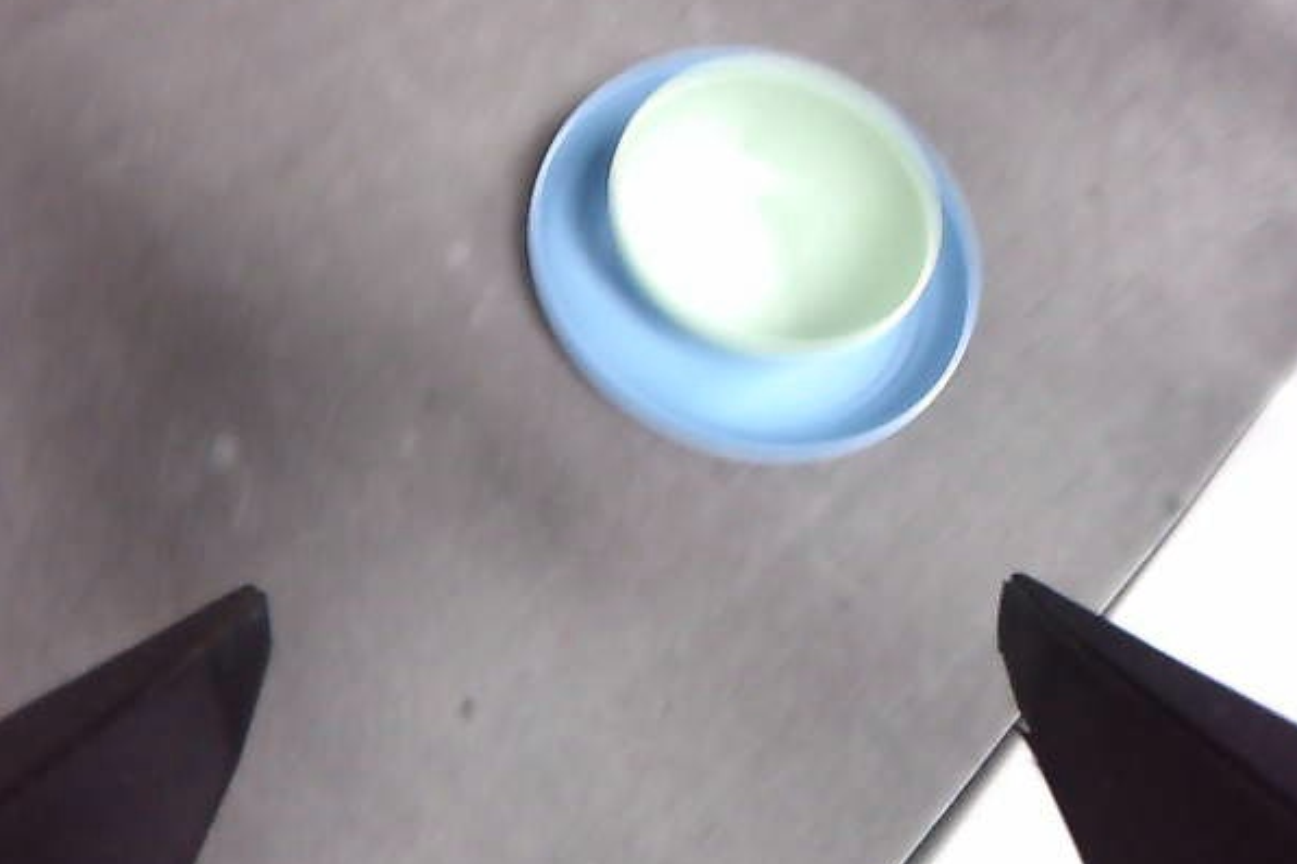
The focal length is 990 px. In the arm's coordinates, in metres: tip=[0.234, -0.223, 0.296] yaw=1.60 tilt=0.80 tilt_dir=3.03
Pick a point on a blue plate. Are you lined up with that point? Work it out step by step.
Blue plate: pixel (745, 408)
Going straight down, the gripper lands at: (543, 758)
Offset right in the image: about 0.081 m
Offset up in the image: about 0.141 m
Image right, in the arm's axes = (cos(yaw), sin(yaw)) = (cos(1.60), sin(1.60)) = (-0.029, 1.000)
Image up, in the arm's axes = (-sin(yaw), cos(yaw)) = (-1.000, -0.029)
Move = offset right * image right + offset up * image up = 0.081 * (-0.029, 1.000) + 0.141 * (-1.000, -0.029) = (-0.143, 0.077) m
Target = tip + move = (0.234, -0.223) + (-0.143, 0.077) = (0.091, -0.146) m
Distance to move = sqrt((-0.143)^2 + 0.077^2) = 0.162 m
Lined up (within 0.02 m)? 0.162 >= 0.02, so no
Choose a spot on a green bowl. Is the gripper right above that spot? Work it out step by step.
Green bowl: pixel (775, 205)
Going straight down, the gripper lands at: (543, 758)
Offset right in the image: about 0.099 m
Offset up in the image: about 0.241 m
Image right, in the arm's axes = (cos(yaw), sin(yaw)) = (cos(1.60), sin(1.60)) = (-0.029, 1.000)
Image up, in the arm's axes = (-sin(yaw), cos(yaw)) = (-1.000, -0.029)
Move = offset right * image right + offset up * image up = 0.099 * (-0.029, 1.000) + 0.241 * (-1.000, -0.029) = (-0.244, 0.092) m
Target = tip + move = (0.234, -0.223) + (-0.244, 0.092) = (-0.010, -0.131) m
Distance to move = sqrt((-0.244)^2 + 0.092^2) = 0.261 m
Lined up (within 0.02 m)? 0.261 >= 0.02, so no
